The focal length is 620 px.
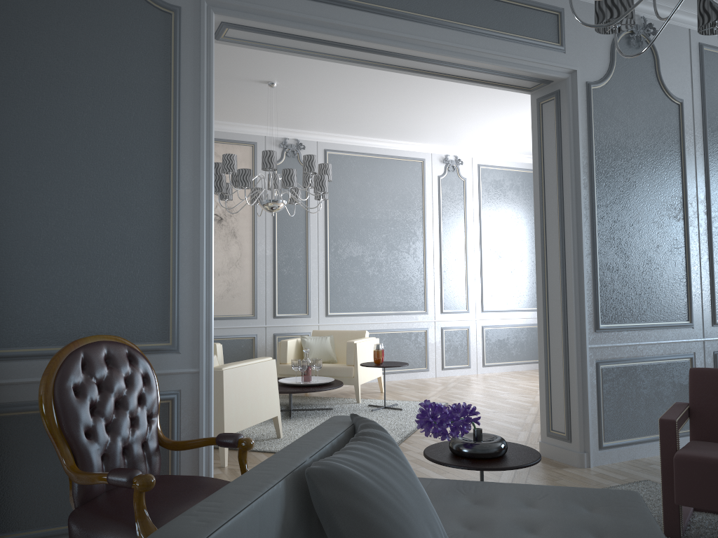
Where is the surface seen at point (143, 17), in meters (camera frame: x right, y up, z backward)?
(-0.88, 0.98, -2.55)

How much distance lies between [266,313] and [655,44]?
426 cm

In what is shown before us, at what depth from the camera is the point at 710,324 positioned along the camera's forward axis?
393cm

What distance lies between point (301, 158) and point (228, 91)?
1.47 meters

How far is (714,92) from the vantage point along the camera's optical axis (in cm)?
409

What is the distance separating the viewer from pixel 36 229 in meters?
2.33

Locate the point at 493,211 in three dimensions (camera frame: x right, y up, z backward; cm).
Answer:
(168, 58, -778)

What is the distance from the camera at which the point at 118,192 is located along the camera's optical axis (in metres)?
2.46

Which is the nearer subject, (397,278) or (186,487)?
(186,487)

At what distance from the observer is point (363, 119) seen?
628 cm

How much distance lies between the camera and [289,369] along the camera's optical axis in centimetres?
576

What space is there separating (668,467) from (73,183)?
100 inches

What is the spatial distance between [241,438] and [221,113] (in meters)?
4.42

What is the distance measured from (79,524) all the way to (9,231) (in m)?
1.09

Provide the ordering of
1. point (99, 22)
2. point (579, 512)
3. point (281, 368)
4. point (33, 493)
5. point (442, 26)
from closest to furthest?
point (579, 512)
point (33, 493)
point (99, 22)
point (442, 26)
point (281, 368)

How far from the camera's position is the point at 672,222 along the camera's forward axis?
3.84 m

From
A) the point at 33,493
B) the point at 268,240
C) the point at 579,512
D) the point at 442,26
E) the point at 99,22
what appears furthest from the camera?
the point at 268,240

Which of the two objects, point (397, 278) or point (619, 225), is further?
point (397, 278)

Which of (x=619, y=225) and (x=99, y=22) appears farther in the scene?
(x=619, y=225)

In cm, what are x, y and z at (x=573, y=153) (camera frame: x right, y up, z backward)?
(122, 59, -353)

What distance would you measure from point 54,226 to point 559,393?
276 centimetres

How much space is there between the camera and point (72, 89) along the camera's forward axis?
2414 millimetres

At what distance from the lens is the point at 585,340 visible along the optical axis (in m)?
3.47
